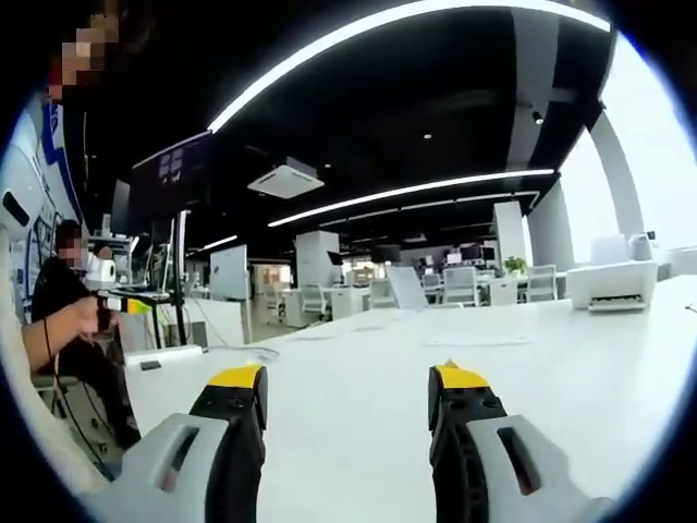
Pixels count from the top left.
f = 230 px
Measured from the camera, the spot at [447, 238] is 197 in away.
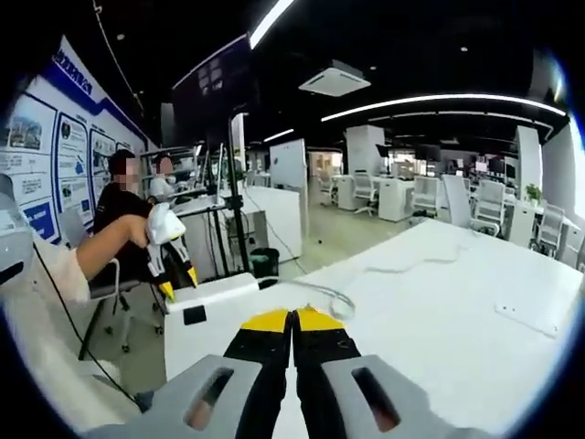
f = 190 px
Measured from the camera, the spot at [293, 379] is 8 in away.
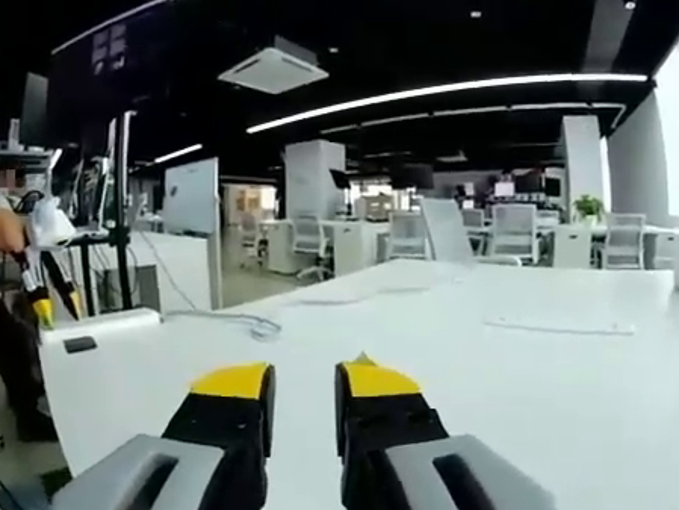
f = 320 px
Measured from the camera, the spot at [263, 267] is 191 in away.
